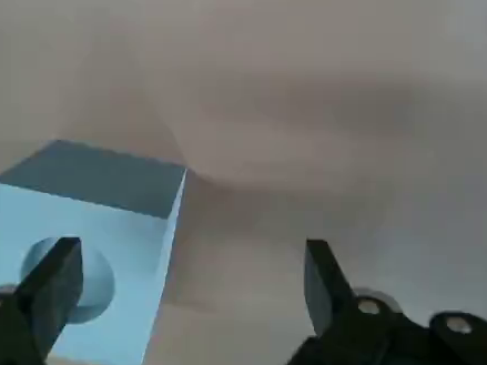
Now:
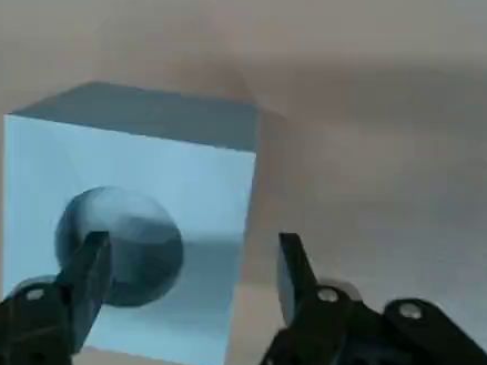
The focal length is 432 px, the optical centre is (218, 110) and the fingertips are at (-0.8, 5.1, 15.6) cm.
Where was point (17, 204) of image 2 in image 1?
out of view
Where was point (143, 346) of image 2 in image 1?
[83, 353]
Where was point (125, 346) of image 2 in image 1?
[69, 353]
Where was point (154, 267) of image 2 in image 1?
[94, 295]
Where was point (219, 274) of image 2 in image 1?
[143, 301]
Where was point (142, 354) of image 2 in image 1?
[81, 359]
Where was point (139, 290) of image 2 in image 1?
[82, 311]
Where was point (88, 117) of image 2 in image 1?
[51, 182]
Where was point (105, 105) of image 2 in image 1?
[65, 169]
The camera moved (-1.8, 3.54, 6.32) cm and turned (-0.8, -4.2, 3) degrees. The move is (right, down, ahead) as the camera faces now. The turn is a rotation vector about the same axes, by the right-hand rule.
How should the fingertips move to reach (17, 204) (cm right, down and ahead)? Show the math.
Match in image 1: out of view, so can't triangulate
Depth ≈ 15.9 cm
Right of the camera = (x - centre x) · depth / focal length = (17 - 218) · 15.9 / 432 = -7.4 cm
Down from the camera = (y - centre y) · depth / focal length = (204 - 110) · 15.9 / 432 = 3.5 cm
Offset = (right, down, depth) - fingertips = (-7.4, 3.5, 15.9) - (-0.8, 5.1, 15.6) = (-6.6, -1.6, 0.3) cm
Between the fingers? no
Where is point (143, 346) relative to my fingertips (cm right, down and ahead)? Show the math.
Match in image 1: (83, 353)
Lens distortion: small
Without the rotation = (83, 353) rotated by (0.8, 4.2, -3) degrees = (130, 346)
Disparity in x = 130 - 143 = -13 px
Pixels from centre = 130 - 218 = -88 px
Depth = (focal length · move right - pixels from centre · move ahead) / disparity = (432 · (-1.8) - (-88) · 6.32) / (-13) = (-777.6 - (-556.16)) / (-13) = -221.44 / (-13) = 17.0 cm
Right of the camera ≈ -3.0 cm
Down from the camera ≈ 9.4 cm
Offset = (right, down, depth) - fingertips = (-3.0, 9.4, 17.0) - (-0.8, 5.1, 15.6) = (-2.2, 4.3, 1.4) cm
Between the fingers? no
